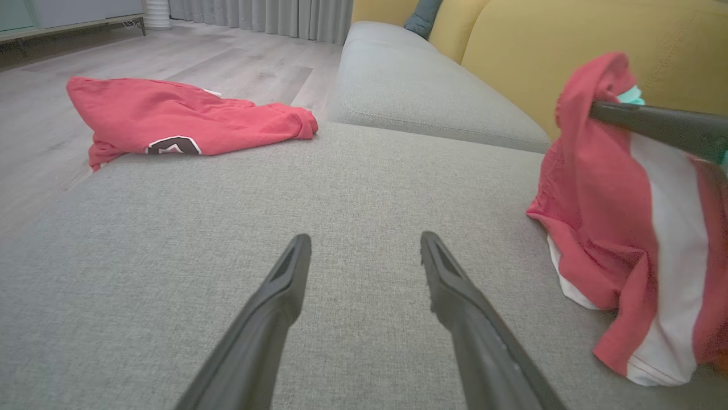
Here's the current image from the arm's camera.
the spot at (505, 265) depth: 23.4 cm
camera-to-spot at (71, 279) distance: 17.7 cm
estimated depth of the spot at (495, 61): 110.6 cm
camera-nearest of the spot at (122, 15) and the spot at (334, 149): the spot at (334, 149)
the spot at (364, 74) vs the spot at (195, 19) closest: the spot at (364, 74)
